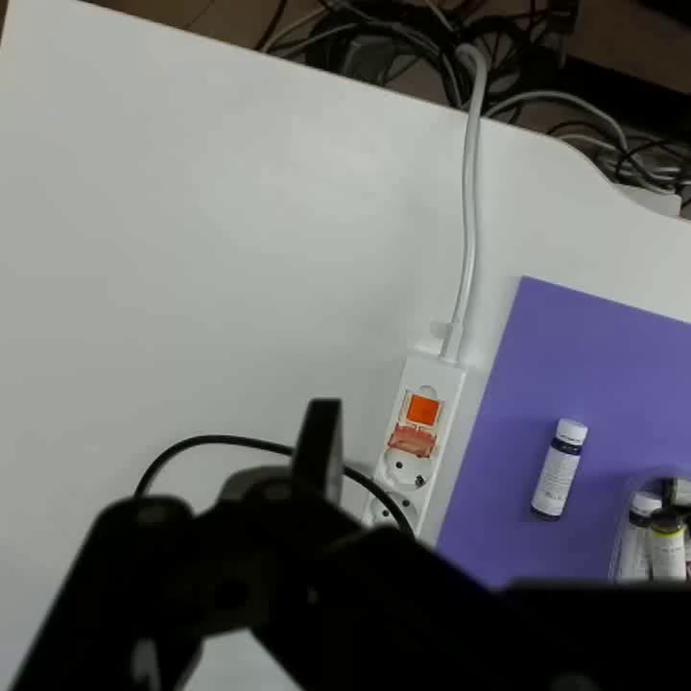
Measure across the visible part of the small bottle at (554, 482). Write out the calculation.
Real span ≈ 8.0 cm
Edges: (543, 519), (574, 421)
Apparent span = √((574 - 543)² + (519 - 421)²) = 103 px
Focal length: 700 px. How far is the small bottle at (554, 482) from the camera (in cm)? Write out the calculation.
Distance = focal length · real span / apparent span = 700 · 8.0 / 103 = 54.4 cm
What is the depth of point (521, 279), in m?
0.55
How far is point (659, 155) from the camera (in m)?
1.27
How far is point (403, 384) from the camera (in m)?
0.53
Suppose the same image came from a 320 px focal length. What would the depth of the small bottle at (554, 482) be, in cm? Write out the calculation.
Distance = focal length · real span / apparent span = 320 · 8.0 / 103 = 24.9 cm
